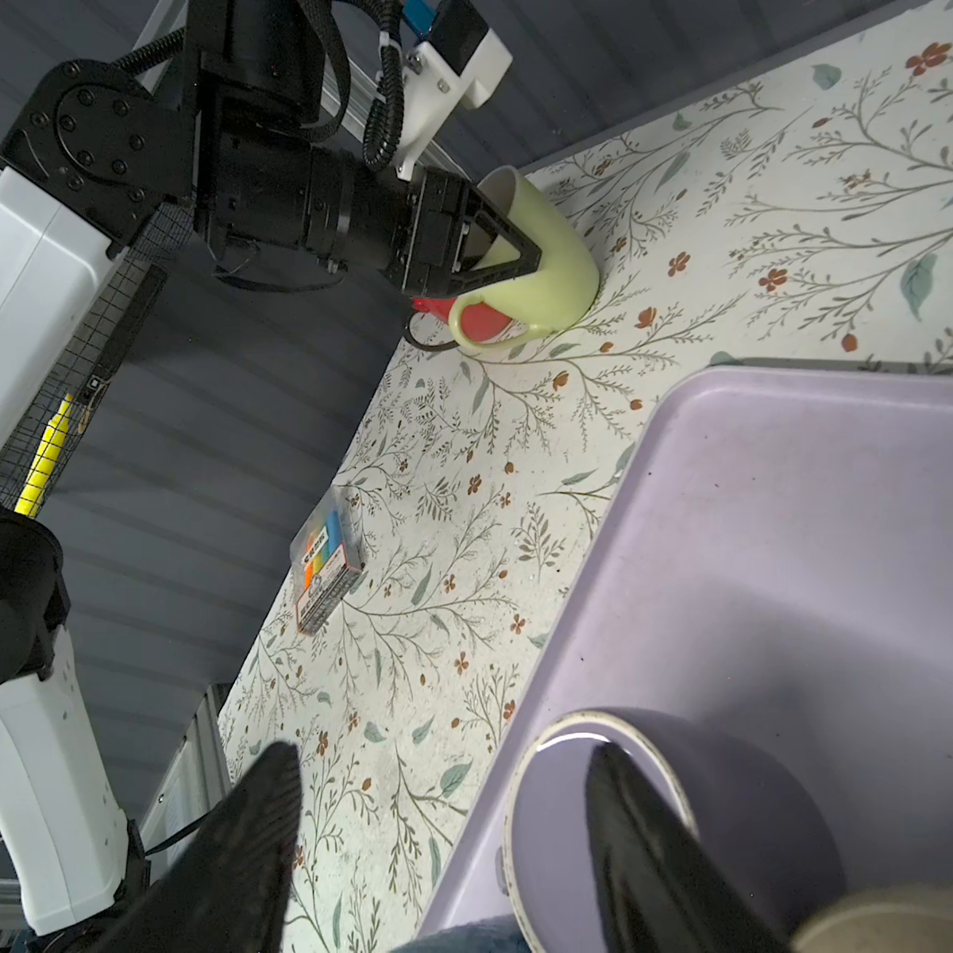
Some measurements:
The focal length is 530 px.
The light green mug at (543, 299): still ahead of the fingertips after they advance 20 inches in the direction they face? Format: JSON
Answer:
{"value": false}
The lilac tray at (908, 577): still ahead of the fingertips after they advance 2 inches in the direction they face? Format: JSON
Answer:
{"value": true}
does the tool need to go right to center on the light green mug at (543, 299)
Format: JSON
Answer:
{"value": true}
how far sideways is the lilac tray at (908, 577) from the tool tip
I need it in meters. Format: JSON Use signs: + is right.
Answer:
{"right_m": 0.178}
